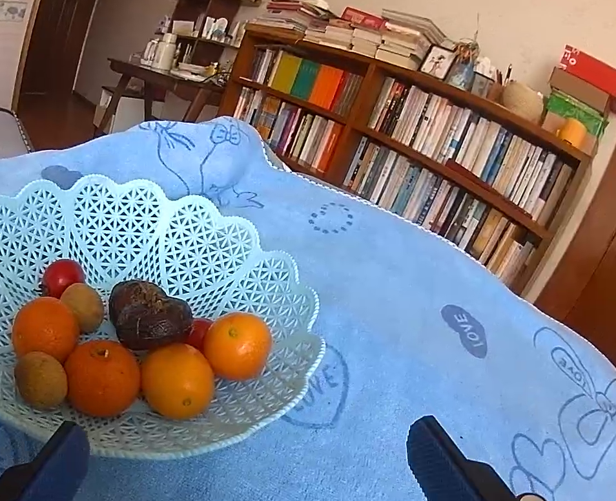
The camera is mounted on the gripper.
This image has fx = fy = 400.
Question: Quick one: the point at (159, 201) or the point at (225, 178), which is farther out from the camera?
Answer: Between the point at (225, 178) and the point at (159, 201), the one lying at greater depth is the point at (225, 178).

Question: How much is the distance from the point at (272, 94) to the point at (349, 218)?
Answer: Going straight from the point at (272, 94) to the point at (349, 218) covers 147.4 centimeters.

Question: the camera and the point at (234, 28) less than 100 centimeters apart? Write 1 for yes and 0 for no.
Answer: 0

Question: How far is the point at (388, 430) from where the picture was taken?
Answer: Looking through the camera, the point at (388, 430) is about 23.9 centimeters away.

